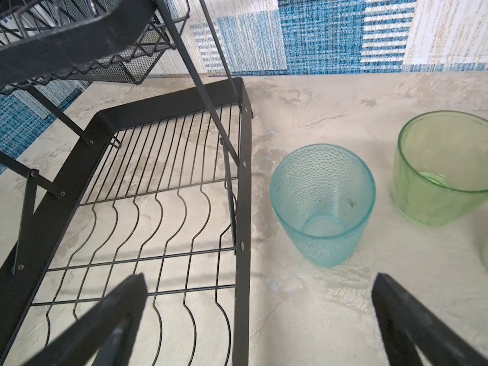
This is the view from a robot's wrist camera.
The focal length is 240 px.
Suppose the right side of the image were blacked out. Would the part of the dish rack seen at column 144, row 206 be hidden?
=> no
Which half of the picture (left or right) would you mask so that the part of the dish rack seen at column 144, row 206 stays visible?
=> right
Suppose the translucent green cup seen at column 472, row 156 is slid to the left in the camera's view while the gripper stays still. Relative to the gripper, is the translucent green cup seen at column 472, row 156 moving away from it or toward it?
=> toward it
